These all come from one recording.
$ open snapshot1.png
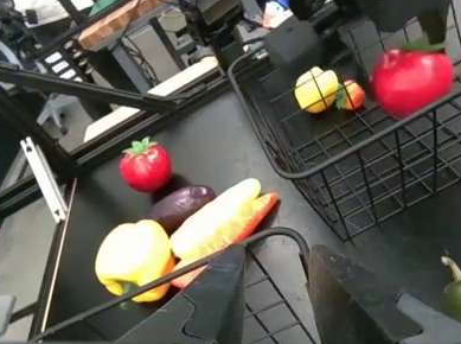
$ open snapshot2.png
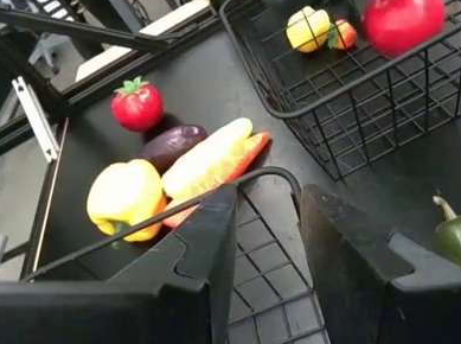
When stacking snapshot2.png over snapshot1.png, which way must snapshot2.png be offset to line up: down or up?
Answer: Down.
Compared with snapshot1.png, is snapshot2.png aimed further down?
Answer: Yes.
